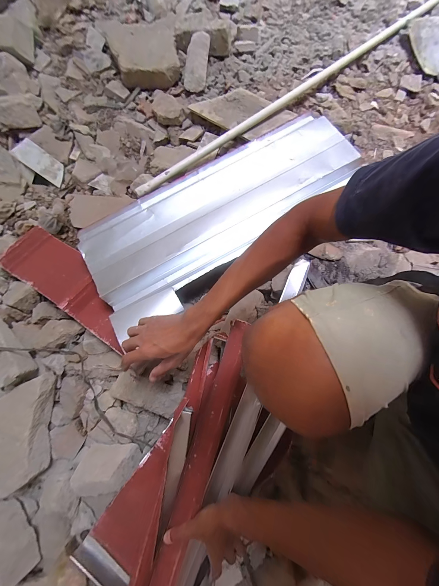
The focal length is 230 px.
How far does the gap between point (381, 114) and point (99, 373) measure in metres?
1.348

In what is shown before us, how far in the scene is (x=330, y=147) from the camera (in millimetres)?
671

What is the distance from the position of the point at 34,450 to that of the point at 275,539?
61.5 centimetres

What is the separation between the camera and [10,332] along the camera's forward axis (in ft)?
2.176

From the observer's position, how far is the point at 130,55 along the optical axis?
85.2 cm

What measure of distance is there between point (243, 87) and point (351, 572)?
4.184 ft

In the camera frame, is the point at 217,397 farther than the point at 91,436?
No

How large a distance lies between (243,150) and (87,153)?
58.4 cm

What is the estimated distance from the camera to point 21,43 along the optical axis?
92.4 cm

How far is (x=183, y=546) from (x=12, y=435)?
493 millimetres

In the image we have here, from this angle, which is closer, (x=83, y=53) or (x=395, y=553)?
(x=395, y=553)

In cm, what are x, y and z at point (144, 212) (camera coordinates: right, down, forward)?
(-21.8, -23.5, 66.4)

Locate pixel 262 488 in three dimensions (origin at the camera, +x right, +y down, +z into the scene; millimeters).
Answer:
(98, 444, 515)

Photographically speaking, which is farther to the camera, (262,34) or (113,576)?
(262,34)

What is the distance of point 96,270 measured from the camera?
2.058ft

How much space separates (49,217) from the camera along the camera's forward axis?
73.8 centimetres

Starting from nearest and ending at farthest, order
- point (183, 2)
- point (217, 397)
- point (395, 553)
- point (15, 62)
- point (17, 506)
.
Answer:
point (395, 553)
point (217, 397)
point (17, 506)
point (15, 62)
point (183, 2)

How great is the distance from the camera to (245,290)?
0.389 meters

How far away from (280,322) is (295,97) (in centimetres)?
100.7

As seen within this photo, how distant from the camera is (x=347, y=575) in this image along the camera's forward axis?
0.269 meters

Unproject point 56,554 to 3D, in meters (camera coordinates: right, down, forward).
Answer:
(-0.445, 0.712, 0.618)

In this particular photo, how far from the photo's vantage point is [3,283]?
2.358 feet

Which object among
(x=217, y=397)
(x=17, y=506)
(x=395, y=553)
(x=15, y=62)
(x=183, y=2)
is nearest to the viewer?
(x=395, y=553)
